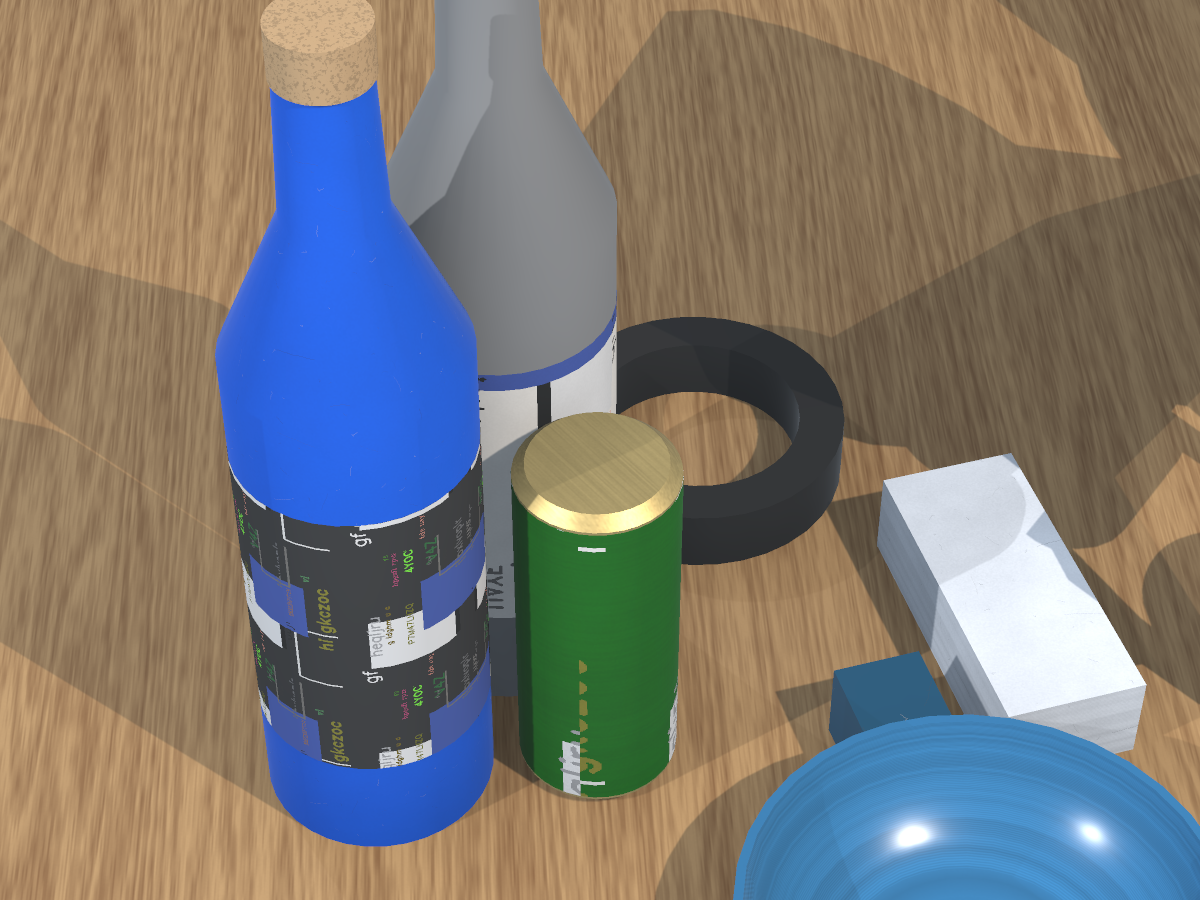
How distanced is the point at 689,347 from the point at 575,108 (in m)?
0.19

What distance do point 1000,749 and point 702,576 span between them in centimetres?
14.5

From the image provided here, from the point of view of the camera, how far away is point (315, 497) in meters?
0.79

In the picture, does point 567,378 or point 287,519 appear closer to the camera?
point 287,519

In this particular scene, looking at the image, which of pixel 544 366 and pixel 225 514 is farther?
pixel 225 514

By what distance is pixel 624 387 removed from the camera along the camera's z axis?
41.09 inches

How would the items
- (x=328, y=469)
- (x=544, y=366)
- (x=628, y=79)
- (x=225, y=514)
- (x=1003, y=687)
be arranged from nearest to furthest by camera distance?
1. (x=328, y=469)
2. (x=544, y=366)
3. (x=1003, y=687)
4. (x=225, y=514)
5. (x=628, y=79)

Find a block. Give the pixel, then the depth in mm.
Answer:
(1007, 603), 935 mm

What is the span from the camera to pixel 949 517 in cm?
96.4

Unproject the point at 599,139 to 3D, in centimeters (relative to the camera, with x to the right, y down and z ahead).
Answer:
(0.0, -13.3, 117.5)

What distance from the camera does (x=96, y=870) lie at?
895mm

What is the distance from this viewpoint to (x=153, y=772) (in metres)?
0.92

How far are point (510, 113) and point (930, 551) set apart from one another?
9.66 inches

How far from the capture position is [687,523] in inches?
38.55

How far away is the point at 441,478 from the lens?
801 millimetres

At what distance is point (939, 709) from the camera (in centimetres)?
90.4

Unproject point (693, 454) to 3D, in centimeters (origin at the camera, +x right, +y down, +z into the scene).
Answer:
(3.5, 0.2, 103.5)

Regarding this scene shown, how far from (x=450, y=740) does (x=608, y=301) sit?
15.0 cm
